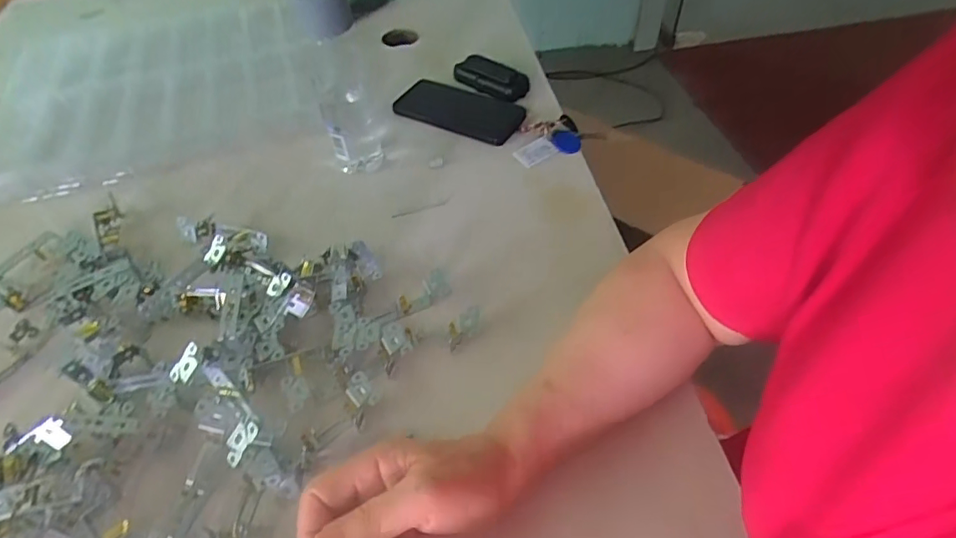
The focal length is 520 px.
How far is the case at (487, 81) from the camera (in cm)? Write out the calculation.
Edges: (455, 64), (528, 91)
Physical size ≈ 10.3 cm
Size in the image = √((528 − 455)² + (91 − 64)²) = 78 px
Depth = focal length × physical size / size in the image = 520 × 10.3 / 78 = 68.7 cm
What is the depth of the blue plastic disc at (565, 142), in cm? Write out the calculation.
Edges: (550, 141), (581, 141)
Physical size ≈ 3.7 cm
Size in the image = 581 − 550 = 31 px
Depth = focal length × physical size / size in the image = 520 × 3.7 / 31 = 62.1 cm
